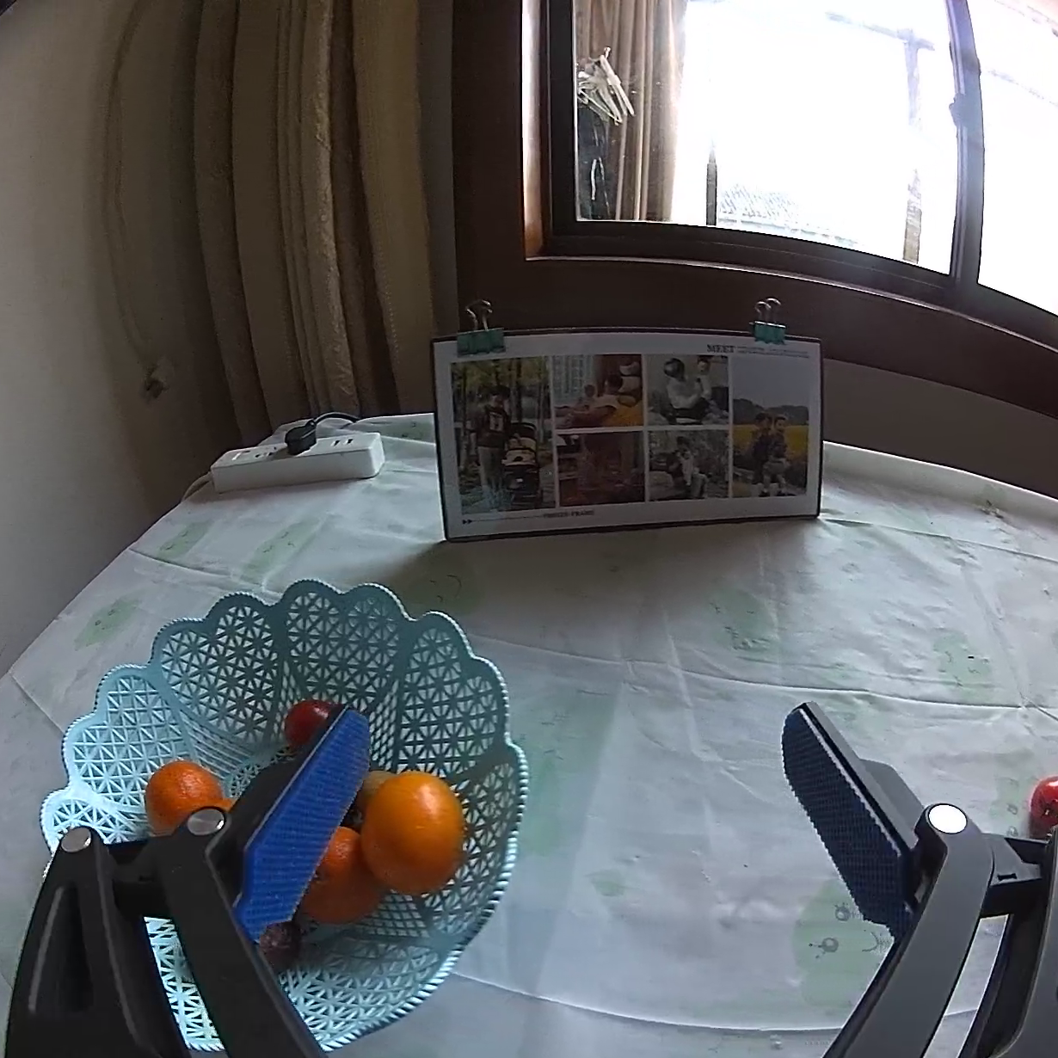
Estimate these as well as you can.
Query: If the camera had to dodge the white power strip, which way should it dodge, left or right? Answer in JSON.
Result: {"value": "right"}
Query: Is the white power strip's pixel x-coordinate less than half the image width? Answer in JSON.
Result: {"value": "yes"}
Query: After mirroring the image top-to-bottom, is the light blue lattice basket at pixel (216,689) on the right or left side? Answer in JSON.
Result: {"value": "left"}
